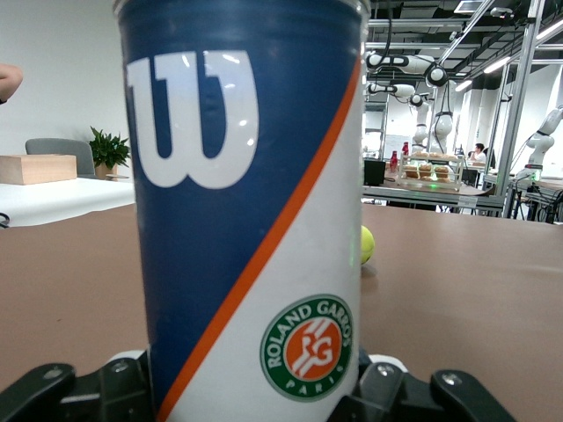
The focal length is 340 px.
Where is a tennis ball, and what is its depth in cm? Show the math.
Pixel: (368, 242)
Opposite edges: (368, 229), (368, 259)
Apparent size = 259 − 229 = 30 px
Actual size ≈ 4.5 cm
Depth = focal length × actual size ÷ apparent size = 340 × 4.5 ÷ 30 = 51.0 cm
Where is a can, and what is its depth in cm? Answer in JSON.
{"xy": [244, 98], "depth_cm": 6.9}
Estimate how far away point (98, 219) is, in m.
0.718
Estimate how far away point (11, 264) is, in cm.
45.1
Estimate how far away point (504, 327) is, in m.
0.363
